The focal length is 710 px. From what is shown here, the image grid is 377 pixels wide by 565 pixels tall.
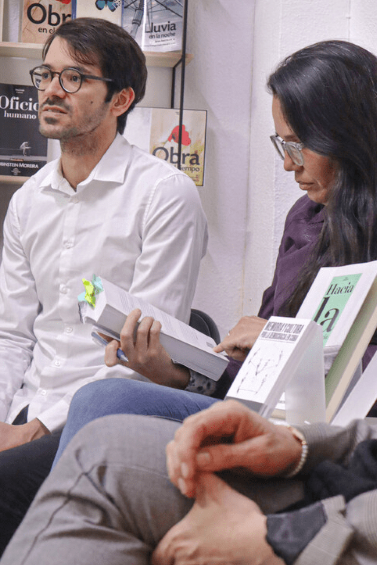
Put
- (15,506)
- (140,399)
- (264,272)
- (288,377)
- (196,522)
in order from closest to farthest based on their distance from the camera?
(196,522)
(288,377)
(140,399)
(15,506)
(264,272)

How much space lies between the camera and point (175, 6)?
2632 mm

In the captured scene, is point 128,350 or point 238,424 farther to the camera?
point 128,350

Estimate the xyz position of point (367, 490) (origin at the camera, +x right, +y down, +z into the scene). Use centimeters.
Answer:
(19, 22, 77)

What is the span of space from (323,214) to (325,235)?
0.47 ft

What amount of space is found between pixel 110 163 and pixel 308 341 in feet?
3.54

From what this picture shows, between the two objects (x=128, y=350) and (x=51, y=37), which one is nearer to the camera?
(x=128, y=350)

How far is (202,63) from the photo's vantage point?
279 cm

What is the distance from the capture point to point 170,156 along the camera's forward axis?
8.94 ft

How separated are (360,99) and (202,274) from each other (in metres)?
1.40

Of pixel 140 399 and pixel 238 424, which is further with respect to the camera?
pixel 140 399

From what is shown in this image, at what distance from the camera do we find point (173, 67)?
2.80 meters

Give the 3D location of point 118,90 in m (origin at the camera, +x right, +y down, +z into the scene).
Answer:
(-0.20, -0.55, 2.03)

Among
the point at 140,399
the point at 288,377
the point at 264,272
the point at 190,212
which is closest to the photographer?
the point at 288,377

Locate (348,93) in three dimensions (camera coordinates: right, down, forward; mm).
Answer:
(340, -403, 1504)

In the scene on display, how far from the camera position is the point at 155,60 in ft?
8.96

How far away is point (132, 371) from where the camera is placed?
167cm

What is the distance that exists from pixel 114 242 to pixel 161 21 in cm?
119

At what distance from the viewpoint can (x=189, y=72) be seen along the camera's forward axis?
9.18 ft

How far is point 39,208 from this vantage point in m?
1.96

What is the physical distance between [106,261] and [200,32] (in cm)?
135

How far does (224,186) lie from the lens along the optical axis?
2.82m

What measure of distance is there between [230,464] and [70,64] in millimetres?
1484
